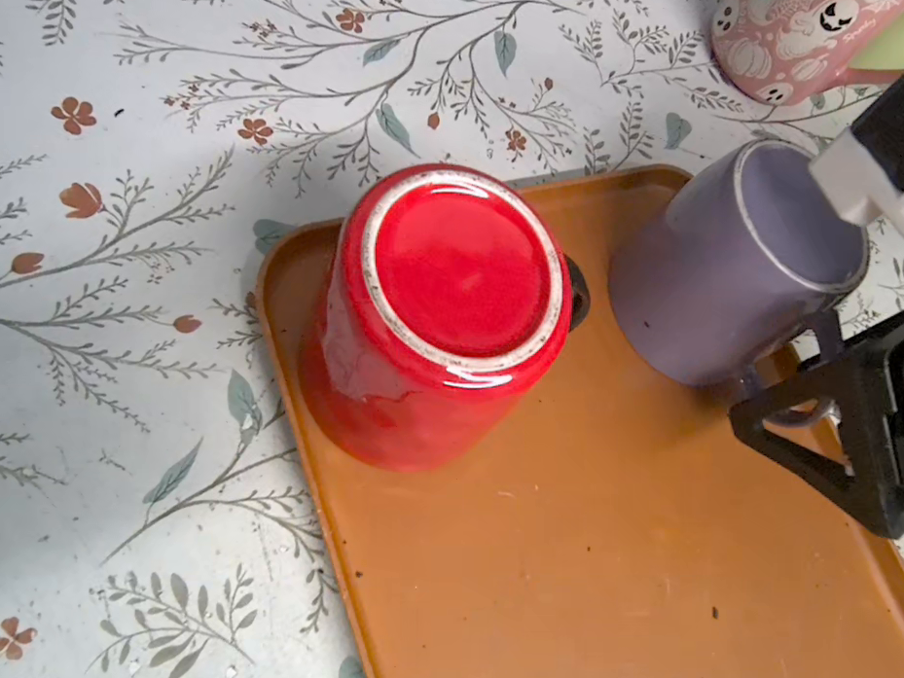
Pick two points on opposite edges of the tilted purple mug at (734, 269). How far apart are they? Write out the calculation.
Actual size ≈ 7.7 cm
Edge pixels: (677, 194), (788, 339)
Size in pixels = √((788 − 677)² + (339 − 194)²) = 183 px
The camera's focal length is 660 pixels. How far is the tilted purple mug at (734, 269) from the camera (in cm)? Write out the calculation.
Distance from the camera = focal length × actual size ÷ size in pixels = 660 × 7.7 ÷ 183 = 27.8 cm
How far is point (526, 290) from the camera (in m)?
0.221
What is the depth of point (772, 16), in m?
0.405
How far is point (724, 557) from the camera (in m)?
0.309
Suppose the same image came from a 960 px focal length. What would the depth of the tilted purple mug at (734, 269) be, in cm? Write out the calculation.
Distance from the camera = focal length × actual size ÷ size in pixels = 960 × 7.7 ÷ 183 = 40.4 cm
